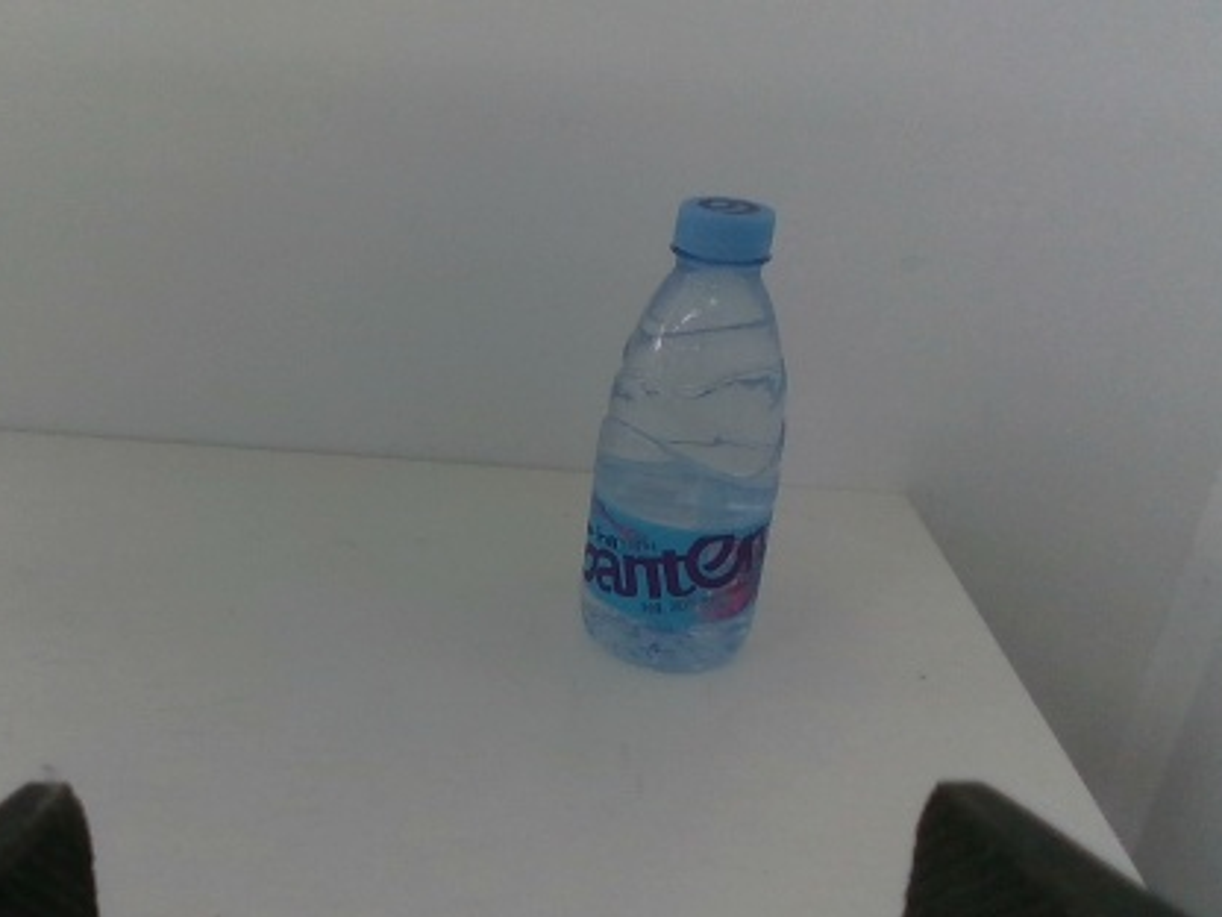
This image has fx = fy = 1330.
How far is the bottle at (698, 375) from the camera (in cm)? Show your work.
Physical span ≈ 16.7 cm
Opposite edges: (662, 669), (720, 199)
Apparent span = √((720 - 662)² + (669 - 199)²) = 474 px
Distance from the camera = focal length · physical span / apparent span = 1330 · 16.7 / 474 = 46.9 cm
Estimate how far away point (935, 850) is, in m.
0.11
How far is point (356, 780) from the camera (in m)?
0.42
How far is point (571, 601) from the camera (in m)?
0.54
